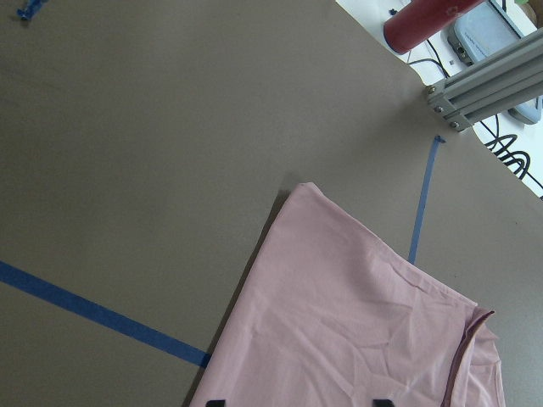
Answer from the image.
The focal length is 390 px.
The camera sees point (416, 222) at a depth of 43.6 cm.
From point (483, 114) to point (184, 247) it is 39.8 cm.
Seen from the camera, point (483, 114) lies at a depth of 47.8 cm.
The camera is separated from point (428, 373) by 39.1 cm.
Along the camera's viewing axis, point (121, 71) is 29.5 cm out.
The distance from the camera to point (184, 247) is 28.9 cm.
